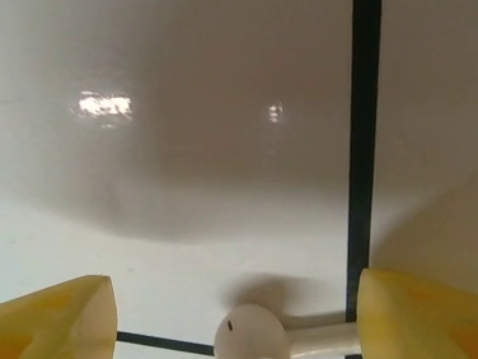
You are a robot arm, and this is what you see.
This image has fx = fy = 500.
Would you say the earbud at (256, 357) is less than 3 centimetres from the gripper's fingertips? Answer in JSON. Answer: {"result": true}
